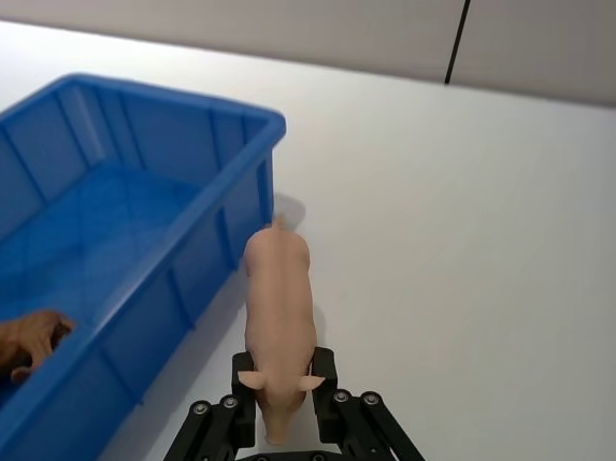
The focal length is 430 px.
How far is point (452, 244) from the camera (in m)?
0.274
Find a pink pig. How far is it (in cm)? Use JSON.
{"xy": [280, 327], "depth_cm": 16.4}
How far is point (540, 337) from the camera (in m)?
0.224
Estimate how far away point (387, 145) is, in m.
0.353
